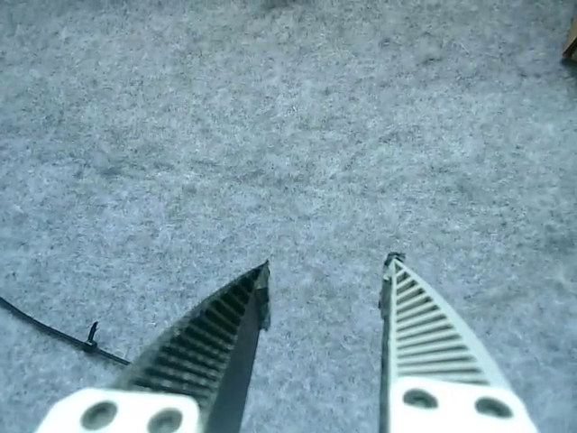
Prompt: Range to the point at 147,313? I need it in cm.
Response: 19.3 centimeters

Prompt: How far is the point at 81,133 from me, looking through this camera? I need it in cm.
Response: 22.5 centimeters

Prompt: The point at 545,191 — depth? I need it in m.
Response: 0.195 meters

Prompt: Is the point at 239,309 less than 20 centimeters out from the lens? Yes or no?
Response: yes

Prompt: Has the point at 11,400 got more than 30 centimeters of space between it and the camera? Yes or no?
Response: no

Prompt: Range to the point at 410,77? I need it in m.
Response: 0.219 meters

